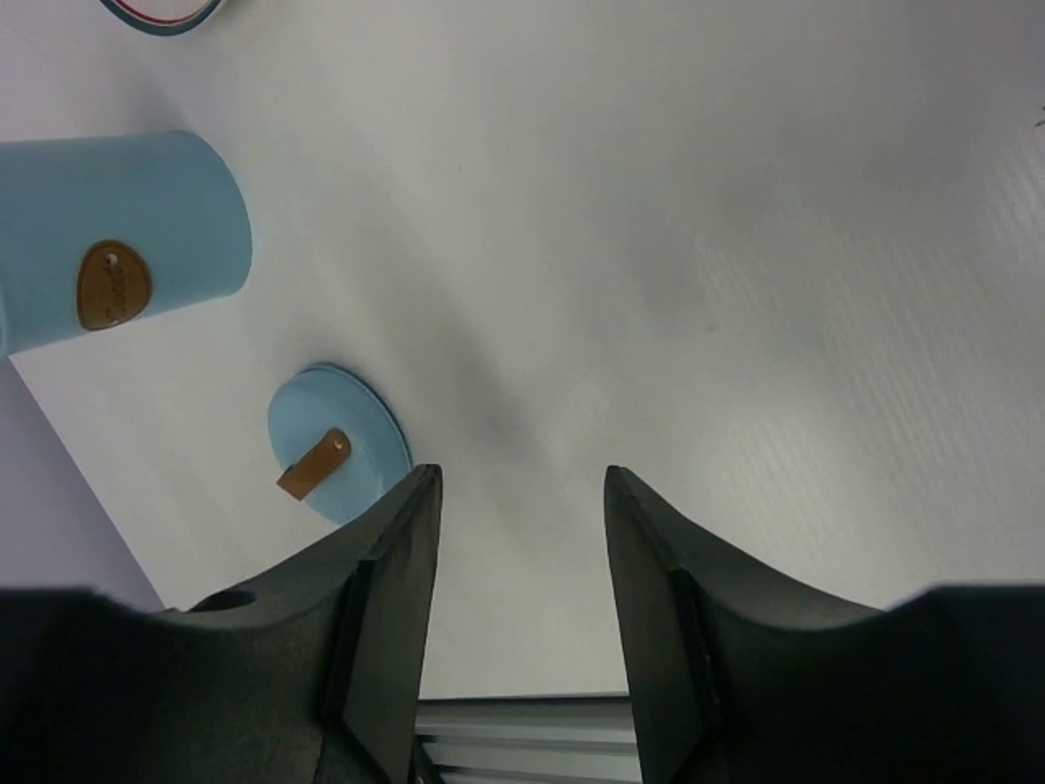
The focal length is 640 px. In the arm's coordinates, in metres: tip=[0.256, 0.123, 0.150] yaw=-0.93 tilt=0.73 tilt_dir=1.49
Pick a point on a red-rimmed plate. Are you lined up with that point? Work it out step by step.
Red-rimmed plate: at (172, 23)
Where the gripper would land if lowered straight down: (719, 330)
Gap right in the picture ≈ -0.291 m
Gap up in the picture ≈ 0.126 m
Picture right, in the arm's axes = (cos(yaw), sin(yaw)) = (cos(-0.93), sin(-0.93)) = (0.598, -0.802)
Picture up, in the arm's axes = (-sin(yaw), cos(yaw)) = (0.802, 0.598)
Move = gap right × picture right + gap up × picture up = -0.291 × (0.598, -0.802) + 0.126 × (0.802, 0.598) = (-0.073, 0.309) m
New position = tip + move = (0.256, 0.123) + (-0.073, 0.309) = (0.183, 0.432) m
Length of the move = √((-0.073)² + 0.309²) = 0.318 m
Lined up (within 0.02 m)? 0.318 ≥ 0.02, so no
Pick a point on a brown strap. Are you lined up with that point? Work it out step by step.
Brown strap: at (324, 458)
Where the gripper would land if lowered straight down: (719, 330)
Gap right in the picture ≈ -0.214 m
Gap up in the picture ≈ -0.106 m
Picture right, in the arm's axes = (cos(yaw), sin(yaw)) = (cos(-0.93), sin(-0.93)) = (0.598, -0.802)
Picture up, in the arm's axes = (-sin(yaw), cos(yaw)) = (0.802, 0.598)
Move = gap right × picture right + gap up × picture up = -0.214 × (0.598, -0.802) + (-0.106) × (0.802, 0.598) = (-0.213, 0.108) m
New position = tip + move = (0.256, 0.123) + (-0.213, 0.108) = (0.043, 0.231) m
Length of the move = √((-0.213)² + 0.108²) = 0.239 m
Lined up (within 0.02 m)? 0.239 ≥ 0.02, so no
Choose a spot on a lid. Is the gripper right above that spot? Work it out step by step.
Lid: at (324, 399)
Where the gripper would land if lowered straight down: (719, 330)
Gap right in the picture ≈ -0.222 m
Gap up in the picture ≈ -0.074 m
Picture right, in the arm's axes = (cos(yaw), sin(yaw)) = (cos(-0.93), sin(-0.93)) = (0.598, -0.802)
Picture up, in the arm's axes = (-sin(yaw), cos(yaw)) = (0.802, 0.598)
Move = gap right × picture right + gap up × picture up = -0.222 × (0.598, -0.802) + (-0.074) × (0.802, 0.598) = (-0.192, 0.134) m
New position = tip + move = (0.256, 0.123) + (-0.192, 0.134) = (0.064, 0.257) m
Length of the move = √((-0.192)² + 0.134²) = 0.234 m
Lined up (within 0.02 m)? 0.234 ≥ 0.02, so no
